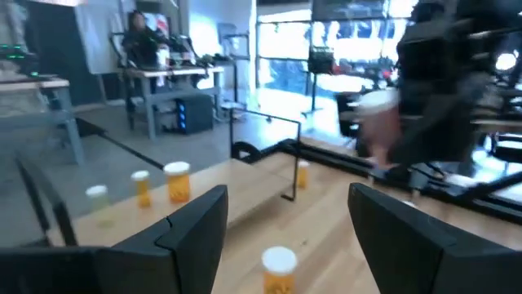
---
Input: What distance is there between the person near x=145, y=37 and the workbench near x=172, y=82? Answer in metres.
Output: Between the person near x=145, y=37 and the workbench near x=172, y=82, the distance is 0.66 m.
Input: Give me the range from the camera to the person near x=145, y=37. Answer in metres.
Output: From where the picture was taken, the person near x=145, y=37 is about 3.52 m away.
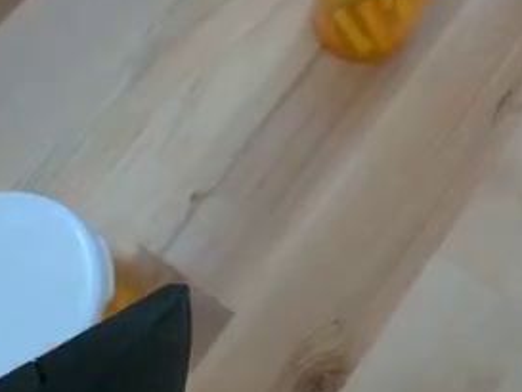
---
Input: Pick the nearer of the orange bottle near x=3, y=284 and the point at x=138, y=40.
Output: Looking at the orange bottle near x=3, y=284 and the point at x=138, y=40, the camera sits closer to the orange bottle near x=3, y=284.
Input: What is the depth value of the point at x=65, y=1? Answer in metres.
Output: The photo places the point at x=65, y=1 at a depth of 0.24 m.
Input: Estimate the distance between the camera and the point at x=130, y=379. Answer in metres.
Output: The z-distance from the camera to the point at x=130, y=379 is 0.08 m.
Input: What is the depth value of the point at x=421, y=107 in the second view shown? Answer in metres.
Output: The camera is separated from the point at x=421, y=107 in the second view shown by 0.23 m.
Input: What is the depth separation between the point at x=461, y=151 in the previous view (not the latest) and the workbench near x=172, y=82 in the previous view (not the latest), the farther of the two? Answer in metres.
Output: Behind the point at x=461, y=151 in the previous view (not the latest), at a greater camera distance, sits the workbench near x=172, y=82 in the previous view (not the latest), by 3.49 m.
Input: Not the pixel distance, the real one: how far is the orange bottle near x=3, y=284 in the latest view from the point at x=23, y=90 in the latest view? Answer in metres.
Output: The distance from the orange bottle near x=3, y=284 in the latest view to the point at x=23, y=90 in the latest view is 0.10 m.
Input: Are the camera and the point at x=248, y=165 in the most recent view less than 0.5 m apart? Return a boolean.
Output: true
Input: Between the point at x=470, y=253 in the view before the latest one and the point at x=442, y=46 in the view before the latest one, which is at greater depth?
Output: Between the point at x=442, y=46 in the view before the latest one and the point at x=470, y=253 in the view before the latest one, the one that lies farther from the camera is the point at x=442, y=46 in the view before the latest one.
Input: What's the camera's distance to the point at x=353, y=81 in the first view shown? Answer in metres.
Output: The camera sees the point at x=353, y=81 in the first view shown at a depth of 4.05 m.
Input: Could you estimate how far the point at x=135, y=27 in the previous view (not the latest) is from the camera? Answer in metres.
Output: The range from the camera to the point at x=135, y=27 in the previous view (not the latest) is 3.54 m.
